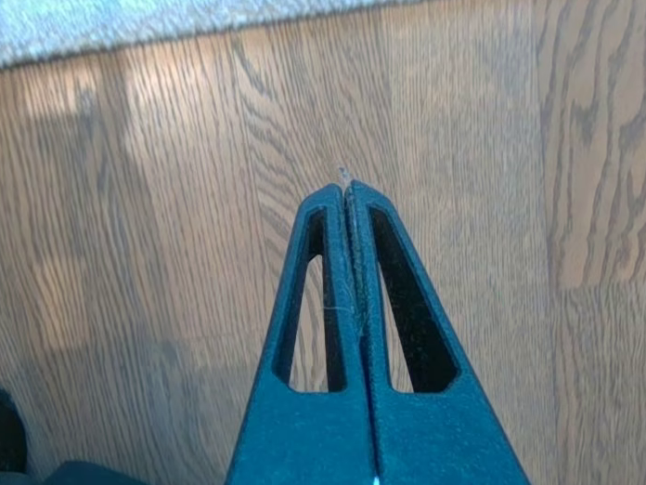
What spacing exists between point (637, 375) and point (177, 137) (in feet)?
1.56

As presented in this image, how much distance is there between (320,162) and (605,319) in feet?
0.98

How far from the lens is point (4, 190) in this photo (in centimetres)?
52.4

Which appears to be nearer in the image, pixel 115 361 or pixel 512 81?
pixel 512 81

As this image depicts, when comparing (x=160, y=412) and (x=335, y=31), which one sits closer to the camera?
(x=335, y=31)

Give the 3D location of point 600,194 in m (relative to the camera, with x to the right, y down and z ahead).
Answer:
(0.242, -0.042, 0.531)

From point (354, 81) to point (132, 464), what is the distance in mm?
428

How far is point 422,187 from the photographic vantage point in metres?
0.53

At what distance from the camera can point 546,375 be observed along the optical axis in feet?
1.88

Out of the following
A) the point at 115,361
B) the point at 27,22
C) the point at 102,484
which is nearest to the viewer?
the point at 27,22

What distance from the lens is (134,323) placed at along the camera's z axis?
55.8 centimetres

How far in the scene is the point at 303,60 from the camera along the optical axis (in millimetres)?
500

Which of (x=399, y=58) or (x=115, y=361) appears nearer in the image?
(x=399, y=58)

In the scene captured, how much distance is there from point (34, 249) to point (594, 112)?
1.670 feet

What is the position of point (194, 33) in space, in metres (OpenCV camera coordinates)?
(-0.108, -0.173, 0.489)

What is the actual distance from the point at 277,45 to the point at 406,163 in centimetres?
14.8

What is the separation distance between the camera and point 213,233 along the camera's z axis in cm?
53.6

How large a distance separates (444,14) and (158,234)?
1.019 feet

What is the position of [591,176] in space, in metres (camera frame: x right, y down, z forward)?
(0.232, -0.058, 0.527)

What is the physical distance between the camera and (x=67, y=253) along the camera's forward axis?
1.770 feet

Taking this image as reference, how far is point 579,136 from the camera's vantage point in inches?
20.39

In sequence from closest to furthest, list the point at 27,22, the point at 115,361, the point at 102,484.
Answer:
the point at 27,22
the point at 102,484
the point at 115,361

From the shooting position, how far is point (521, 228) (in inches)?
21.12
